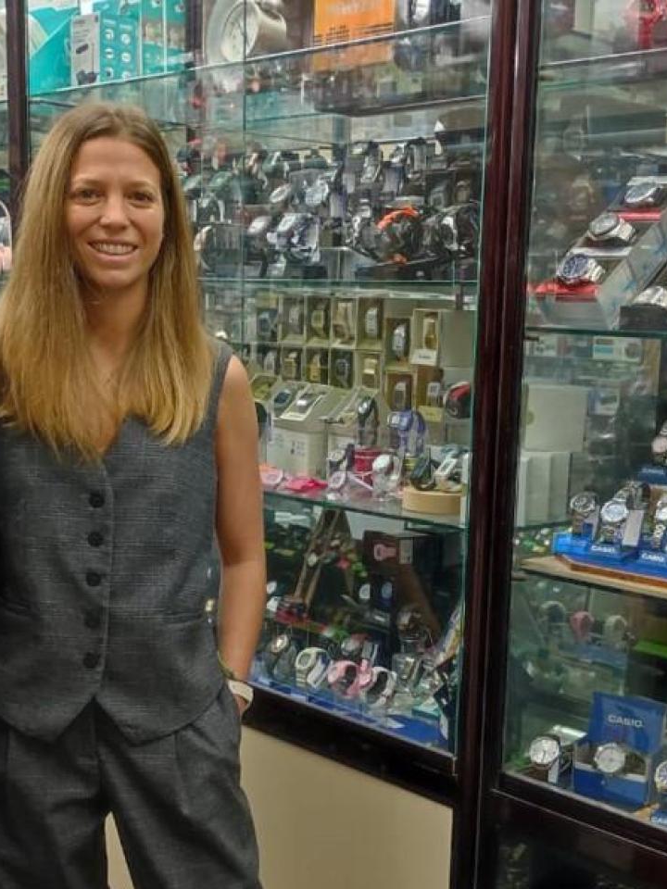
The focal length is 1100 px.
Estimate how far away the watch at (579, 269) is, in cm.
181.2
